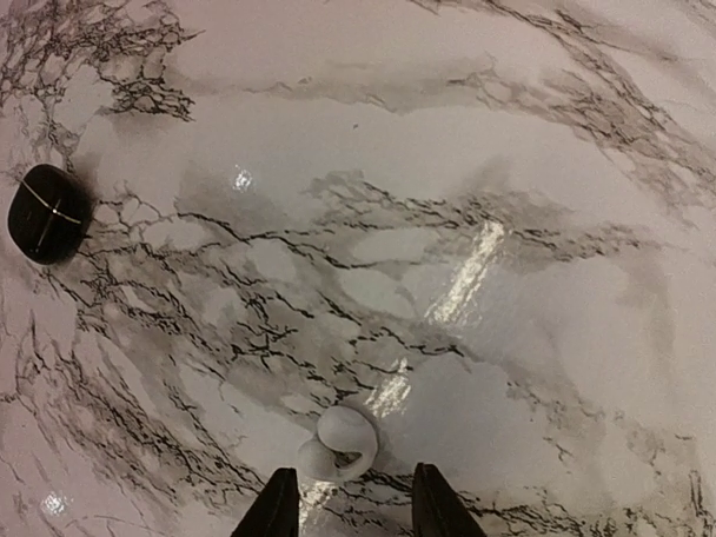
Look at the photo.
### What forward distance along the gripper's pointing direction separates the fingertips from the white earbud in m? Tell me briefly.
I'd say 0.031 metres.

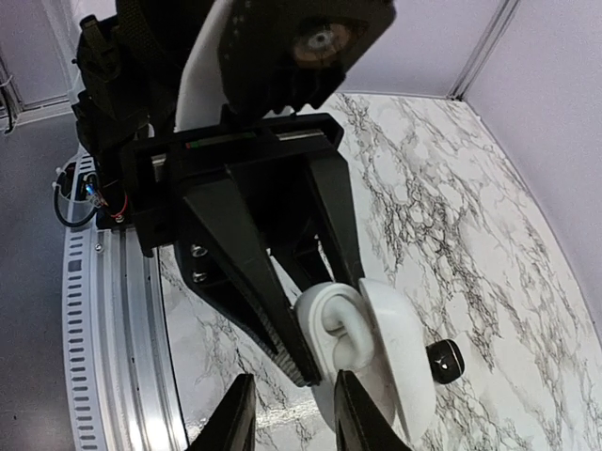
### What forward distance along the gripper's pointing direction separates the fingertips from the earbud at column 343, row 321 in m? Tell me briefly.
I'd say 0.013 metres.

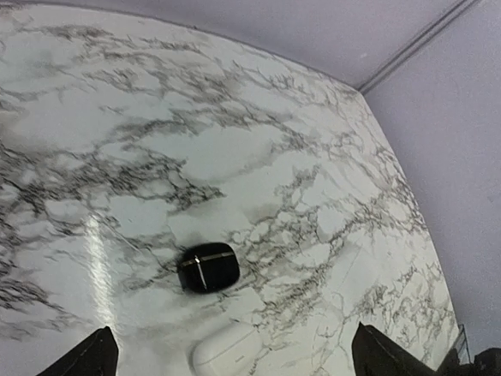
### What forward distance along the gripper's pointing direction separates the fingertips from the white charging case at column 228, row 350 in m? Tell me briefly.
I'd say 0.084 metres.

